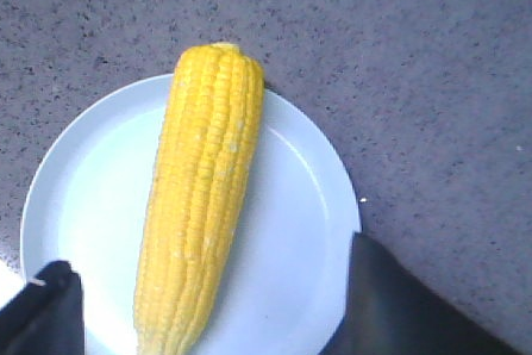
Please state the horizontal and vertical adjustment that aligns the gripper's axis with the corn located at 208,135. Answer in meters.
left by 0.003 m, down by 0.030 m
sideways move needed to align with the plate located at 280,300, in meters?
right by 0.036 m
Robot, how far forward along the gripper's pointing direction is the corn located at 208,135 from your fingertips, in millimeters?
around 177 mm
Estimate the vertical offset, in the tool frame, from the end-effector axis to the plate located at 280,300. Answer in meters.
down by 0.124 m
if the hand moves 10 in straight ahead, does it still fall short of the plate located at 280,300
no
